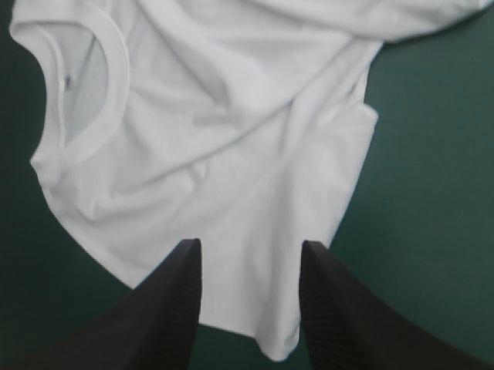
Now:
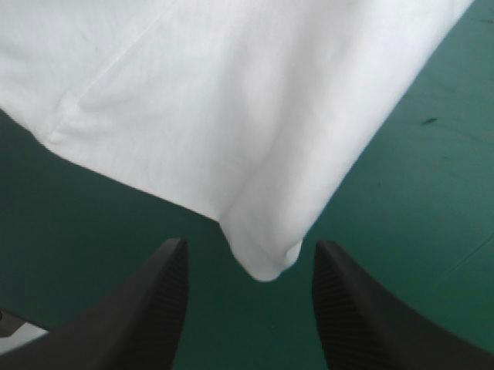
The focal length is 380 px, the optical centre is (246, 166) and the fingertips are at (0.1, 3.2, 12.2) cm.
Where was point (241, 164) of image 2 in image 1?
[259, 302]
